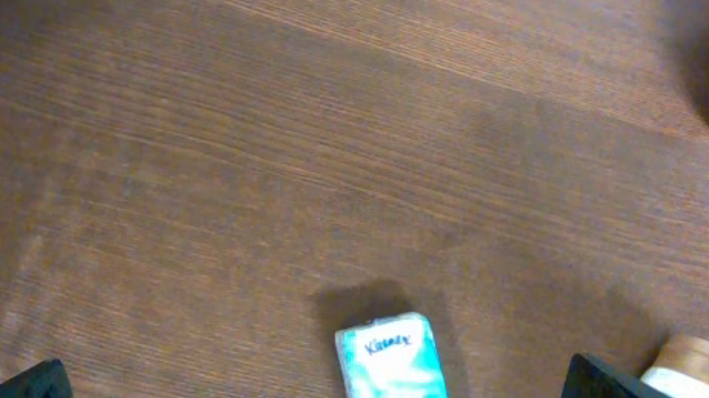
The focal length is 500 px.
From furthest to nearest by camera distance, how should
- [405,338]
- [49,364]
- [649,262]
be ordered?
1. [649,262]
2. [405,338]
3. [49,364]

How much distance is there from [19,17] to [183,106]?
0.12 metres

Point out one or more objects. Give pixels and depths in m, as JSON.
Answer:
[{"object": "teal tissue pack", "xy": [397, 394], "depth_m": 0.274}]

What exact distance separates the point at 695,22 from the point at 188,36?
0.39m

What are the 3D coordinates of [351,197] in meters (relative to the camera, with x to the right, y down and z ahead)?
(-0.003, -0.001, 0.325)

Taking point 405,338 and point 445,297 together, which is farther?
point 445,297

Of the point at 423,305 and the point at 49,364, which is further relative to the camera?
the point at 423,305

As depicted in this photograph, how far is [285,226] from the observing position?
0.31 m

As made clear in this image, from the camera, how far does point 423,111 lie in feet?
1.14

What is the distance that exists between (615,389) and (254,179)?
0.26 m

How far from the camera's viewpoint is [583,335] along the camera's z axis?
1.093ft

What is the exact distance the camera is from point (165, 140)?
0.31 m

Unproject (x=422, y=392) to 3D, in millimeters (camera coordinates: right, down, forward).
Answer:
(37, 107, 277)

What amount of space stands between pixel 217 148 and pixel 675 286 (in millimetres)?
324

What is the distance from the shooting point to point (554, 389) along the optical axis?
0.32 metres

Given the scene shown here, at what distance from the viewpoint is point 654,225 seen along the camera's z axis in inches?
14.20

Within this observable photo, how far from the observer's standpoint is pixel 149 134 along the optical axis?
0.31 meters

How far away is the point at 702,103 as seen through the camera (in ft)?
1.28
